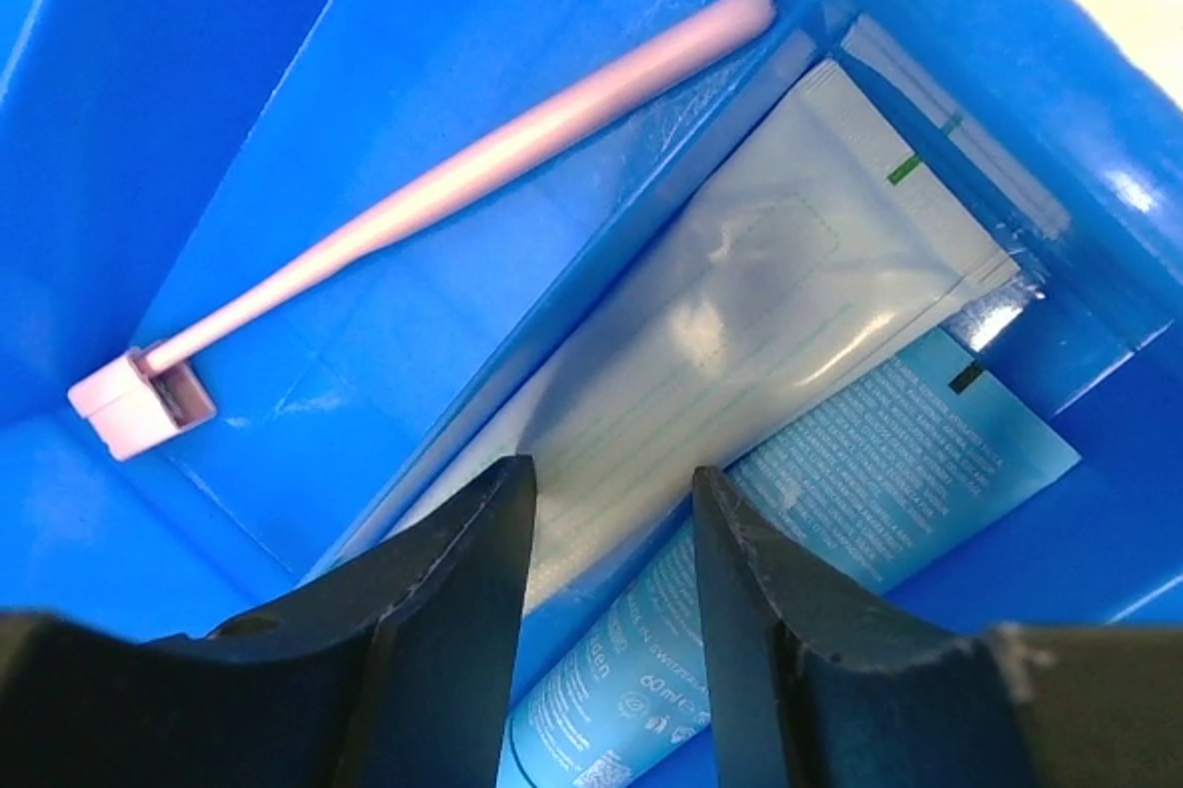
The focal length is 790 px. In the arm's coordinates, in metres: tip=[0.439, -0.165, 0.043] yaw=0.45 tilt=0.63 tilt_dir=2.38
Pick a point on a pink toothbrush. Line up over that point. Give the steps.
Pink toothbrush: at (145, 397)
Going straight down, the gripper lands at: (611, 479)
Gap right in the image ≈ -0.116 m
Gap up in the image ≈ 0.005 m
Image right, in the arm's axes = (cos(yaw), sin(yaw)) = (cos(0.45), sin(0.45)) = (0.900, 0.435)
Image up, in the arm's axes = (-sin(yaw), cos(yaw)) = (-0.435, 0.900)
Move = gap right * image right + gap up * image up = -0.116 * (0.900, 0.435) + 0.005 * (-0.435, 0.900) = (-0.107, -0.046) m
New position = tip + move = (0.439, -0.165) + (-0.107, -0.046) = (0.332, -0.211) m
Distance to move = sqrt((-0.107)^2 + (-0.046)^2) = 0.116 m
Lined up to begin with (within 0.02 m)? 0.116 >= 0.02, so no
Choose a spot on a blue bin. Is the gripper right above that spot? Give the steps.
Blue bin: at (229, 73)
Going straight down, the gripper lands at: (611, 479)
Gap right in the image ≈ -0.087 m
Gap up in the image ≈ 0.075 m
Image right, in the arm's axes = (cos(yaw), sin(yaw)) = (cos(0.45), sin(0.45)) = (0.900, 0.435)
Image up, in the arm's axes = (-sin(yaw), cos(yaw)) = (-0.435, 0.900)
Move = gap right * image right + gap up * image up = -0.087 * (0.900, 0.435) + 0.075 * (-0.435, 0.900) = (-0.111, 0.030) m
New position = tip + move = (0.439, -0.165) + (-0.111, 0.030) = (0.328, -0.135) m
Distance to move = sqrt((-0.111)^2 + 0.030^2) = 0.115 m
Lined up (within 0.02 m)? 0.115 >= 0.02, so no
